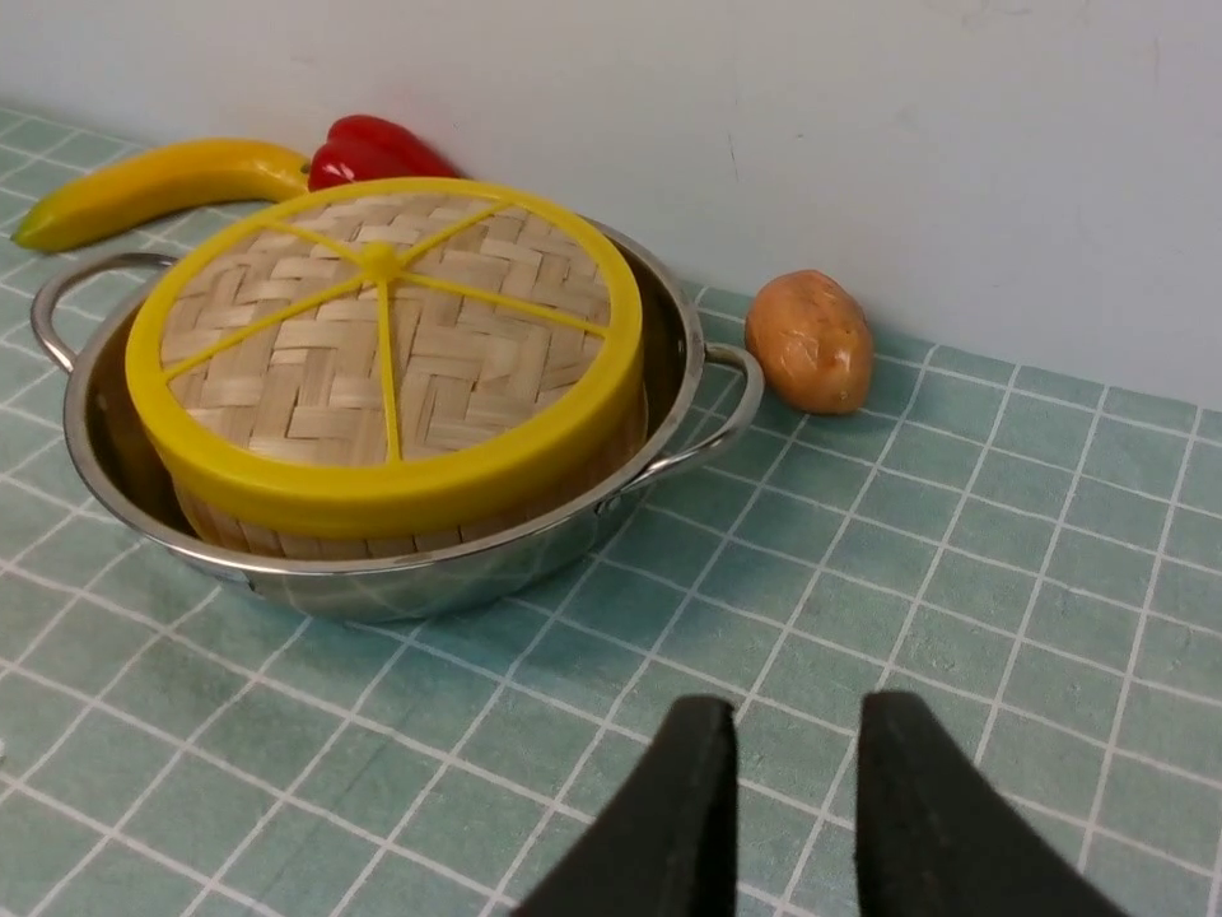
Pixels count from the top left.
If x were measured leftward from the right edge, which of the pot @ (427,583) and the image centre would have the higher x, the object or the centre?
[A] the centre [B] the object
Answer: B
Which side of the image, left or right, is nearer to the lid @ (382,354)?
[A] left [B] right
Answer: A
